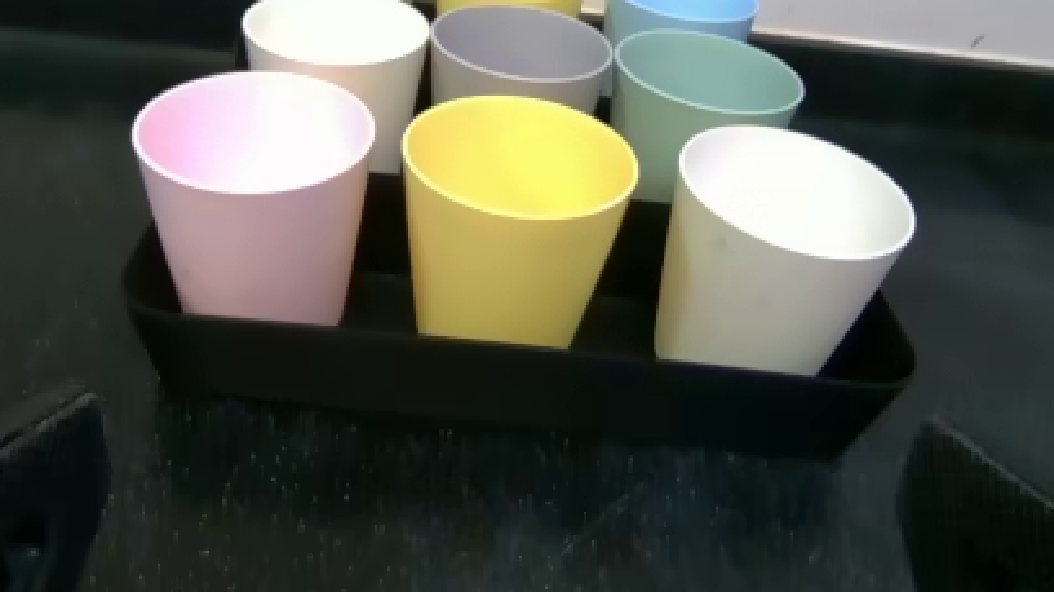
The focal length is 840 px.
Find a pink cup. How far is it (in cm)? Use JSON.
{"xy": [257, 195], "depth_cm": 23.8}
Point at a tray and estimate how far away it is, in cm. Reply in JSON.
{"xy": [505, 381], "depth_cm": 26.8}
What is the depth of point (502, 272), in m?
0.25
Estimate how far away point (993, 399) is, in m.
0.32
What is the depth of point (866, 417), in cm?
27.2
